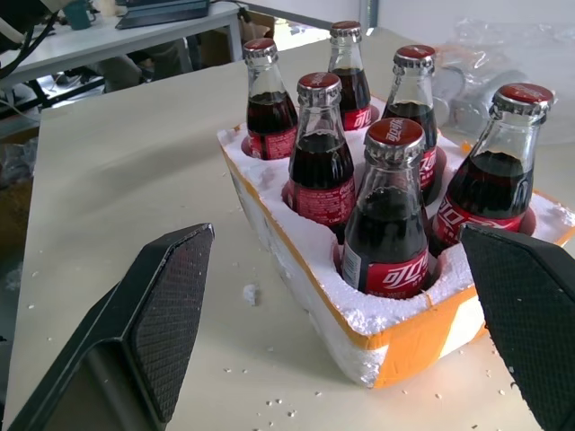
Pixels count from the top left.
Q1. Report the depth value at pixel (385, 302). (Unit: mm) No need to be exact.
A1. 195 millimeters

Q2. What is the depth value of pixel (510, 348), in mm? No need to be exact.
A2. 78 millimeters

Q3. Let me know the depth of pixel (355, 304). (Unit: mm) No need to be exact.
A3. 197 millimeters

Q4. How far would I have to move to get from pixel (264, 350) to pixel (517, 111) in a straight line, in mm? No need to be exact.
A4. 237 millimeters

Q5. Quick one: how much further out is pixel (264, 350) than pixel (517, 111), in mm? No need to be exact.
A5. 99 millimeters

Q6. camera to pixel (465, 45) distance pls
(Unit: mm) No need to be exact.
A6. 567 millimeters

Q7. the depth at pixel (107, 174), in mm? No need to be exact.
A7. 507 millimeters

